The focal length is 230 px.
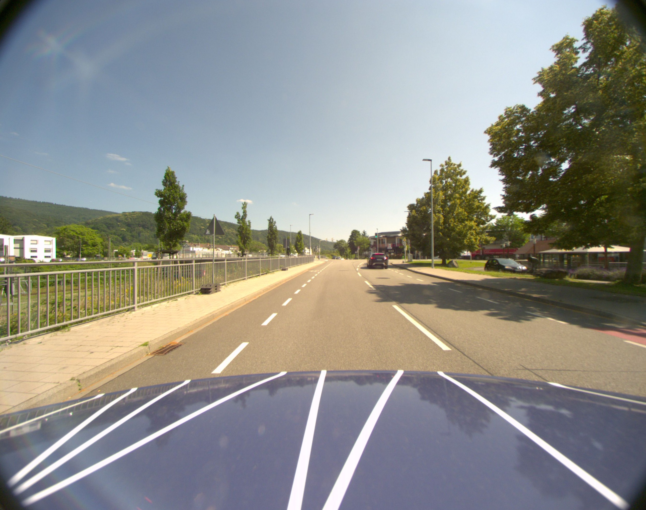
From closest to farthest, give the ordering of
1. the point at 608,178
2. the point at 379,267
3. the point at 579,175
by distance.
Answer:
the point at 608,178 < the point at 579,175 < the point at 379,267

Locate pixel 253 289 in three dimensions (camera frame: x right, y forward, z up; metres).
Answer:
(-3.27, 10.50, -1.47)

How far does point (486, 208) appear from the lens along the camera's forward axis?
87.5 ft

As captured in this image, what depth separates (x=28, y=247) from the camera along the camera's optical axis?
250 feet

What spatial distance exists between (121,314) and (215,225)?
4179mm

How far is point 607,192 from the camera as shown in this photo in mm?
6696

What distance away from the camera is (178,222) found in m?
9.45

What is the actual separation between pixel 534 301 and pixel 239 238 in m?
15.9

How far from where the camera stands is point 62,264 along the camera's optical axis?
66.1m

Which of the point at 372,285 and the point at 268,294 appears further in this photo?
the point at 372,285

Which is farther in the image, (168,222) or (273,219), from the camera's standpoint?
(273,219)

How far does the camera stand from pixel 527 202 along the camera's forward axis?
394 inches

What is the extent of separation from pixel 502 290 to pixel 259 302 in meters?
9.61

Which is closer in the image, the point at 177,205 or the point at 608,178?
the point at 608,178

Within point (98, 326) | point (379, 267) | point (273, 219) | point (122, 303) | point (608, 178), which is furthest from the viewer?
point (379, 267)

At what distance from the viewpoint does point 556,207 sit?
8379 mm

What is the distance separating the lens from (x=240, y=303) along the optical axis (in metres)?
7.64

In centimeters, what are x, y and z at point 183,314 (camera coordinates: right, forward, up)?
(-378, 608, -152)

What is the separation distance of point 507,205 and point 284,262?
17.6 meters

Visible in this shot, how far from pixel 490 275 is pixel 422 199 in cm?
1757

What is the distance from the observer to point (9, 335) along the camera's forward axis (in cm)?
412

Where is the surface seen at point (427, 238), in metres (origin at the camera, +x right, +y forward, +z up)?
(12.35, 27.26, 2.24)

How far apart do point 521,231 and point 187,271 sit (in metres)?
15.6
